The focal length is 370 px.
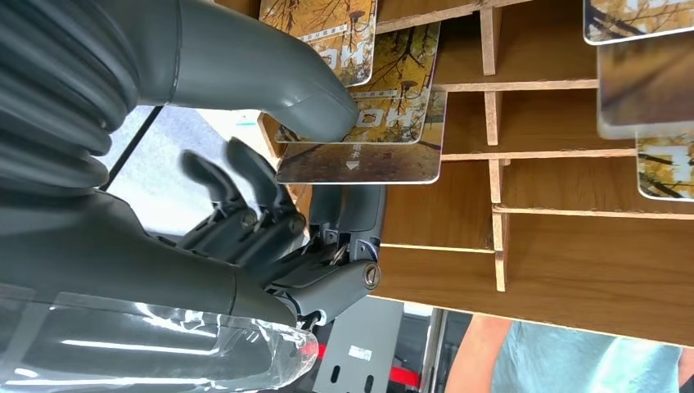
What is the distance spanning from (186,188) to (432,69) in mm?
2282

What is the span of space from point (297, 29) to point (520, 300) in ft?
0.51

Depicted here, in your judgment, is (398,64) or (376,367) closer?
(398,64)

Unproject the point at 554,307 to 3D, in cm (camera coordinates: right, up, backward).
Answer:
(9.5, -5.1, -16.6)

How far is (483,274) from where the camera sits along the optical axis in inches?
7.33

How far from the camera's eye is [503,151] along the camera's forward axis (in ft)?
0.43

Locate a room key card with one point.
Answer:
(361,162)

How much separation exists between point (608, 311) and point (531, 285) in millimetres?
31

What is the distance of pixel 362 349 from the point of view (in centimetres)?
102.9

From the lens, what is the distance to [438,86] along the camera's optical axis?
0.13 meters

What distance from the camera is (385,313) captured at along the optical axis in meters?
1.09

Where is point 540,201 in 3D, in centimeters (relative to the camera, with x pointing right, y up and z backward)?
(7.6, -0.2, -14.2)

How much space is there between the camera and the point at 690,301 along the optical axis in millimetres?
149

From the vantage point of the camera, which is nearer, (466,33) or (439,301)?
(466,33)

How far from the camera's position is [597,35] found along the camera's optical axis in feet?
0.29

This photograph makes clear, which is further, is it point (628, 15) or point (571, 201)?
point (571, 201)

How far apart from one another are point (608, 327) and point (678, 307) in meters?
0.03

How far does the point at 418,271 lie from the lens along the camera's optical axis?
0.20 metres
